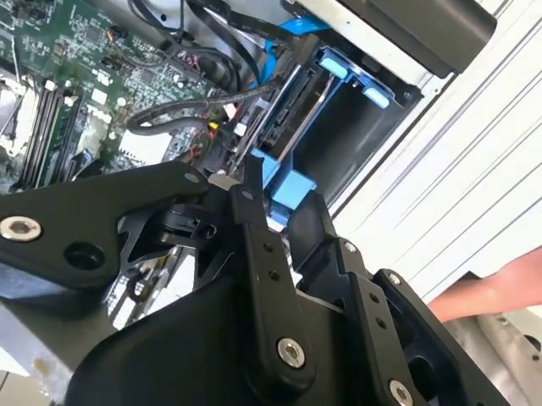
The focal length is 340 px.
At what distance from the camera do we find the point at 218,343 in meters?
0.070

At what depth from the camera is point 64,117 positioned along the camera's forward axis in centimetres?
34.2

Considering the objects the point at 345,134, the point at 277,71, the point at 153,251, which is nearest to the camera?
the point at 153,251

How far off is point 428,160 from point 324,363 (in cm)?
35.0

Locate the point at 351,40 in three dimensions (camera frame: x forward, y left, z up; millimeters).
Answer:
(174, -42, 84)

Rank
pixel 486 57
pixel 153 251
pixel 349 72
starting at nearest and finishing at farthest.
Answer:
pixel 153 251, pixel 349 72, pixel 486 57

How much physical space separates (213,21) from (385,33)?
0.117m

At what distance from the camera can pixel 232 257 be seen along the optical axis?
0.316 ft

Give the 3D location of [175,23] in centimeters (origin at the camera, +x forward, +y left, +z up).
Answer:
(31.9, 9.0, 17.1)

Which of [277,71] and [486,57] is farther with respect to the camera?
[486,57]

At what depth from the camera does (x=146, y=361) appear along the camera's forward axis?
6.0 centimetres

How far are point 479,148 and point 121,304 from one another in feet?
1.506

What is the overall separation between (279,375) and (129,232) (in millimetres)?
55

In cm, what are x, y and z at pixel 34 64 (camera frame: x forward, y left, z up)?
(33.4, 23.7, 13.8)

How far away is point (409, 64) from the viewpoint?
0.179 metres

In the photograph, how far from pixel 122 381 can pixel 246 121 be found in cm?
23.5

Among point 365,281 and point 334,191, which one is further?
point 334,191

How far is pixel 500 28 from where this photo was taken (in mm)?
303

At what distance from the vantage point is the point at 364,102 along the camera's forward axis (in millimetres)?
272

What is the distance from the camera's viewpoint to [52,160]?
36.6cm

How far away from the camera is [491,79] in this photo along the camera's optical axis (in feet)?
1.068

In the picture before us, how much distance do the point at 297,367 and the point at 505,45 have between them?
37.2cm

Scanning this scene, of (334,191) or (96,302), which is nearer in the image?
(96,302)
